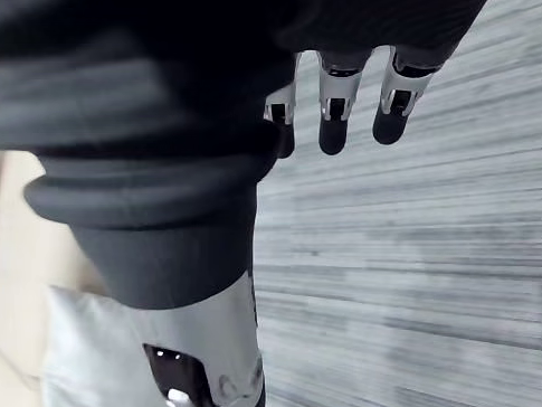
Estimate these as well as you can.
| less depth (point column 78, row 319 vs point column 334, row 21) | Point column 334, row 21 |
| measured depth of point column 326, row 59 | 12.0 cm |
| point column 221, row 284 distance from viewpoint | 8.5 cm |
